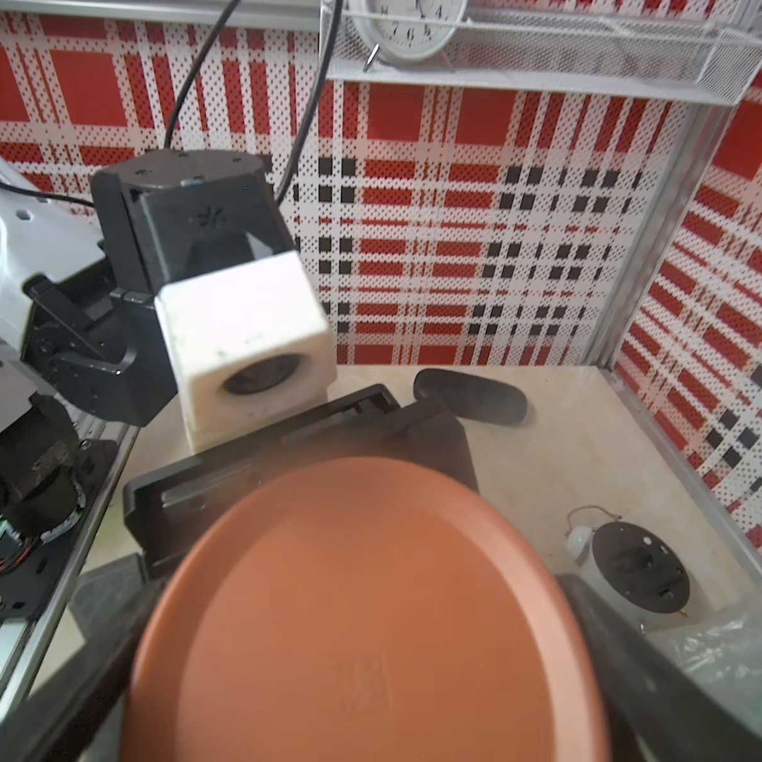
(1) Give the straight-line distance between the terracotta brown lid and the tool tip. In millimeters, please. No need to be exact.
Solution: 16 mm
